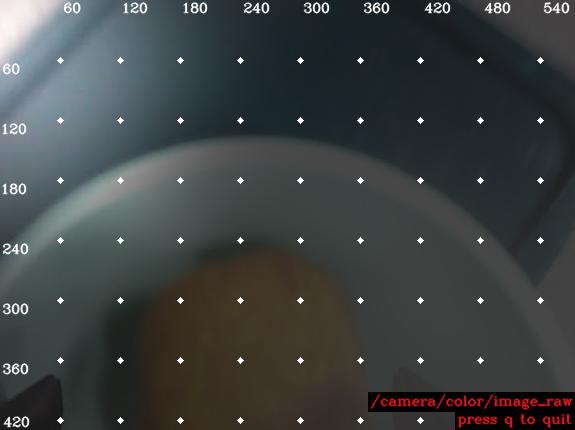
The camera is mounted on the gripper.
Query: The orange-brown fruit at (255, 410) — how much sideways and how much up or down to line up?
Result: The move is 4 millimetres right and 7 millimetres down.
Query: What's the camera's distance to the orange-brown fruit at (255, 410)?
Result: The depth is 129 millimetres.
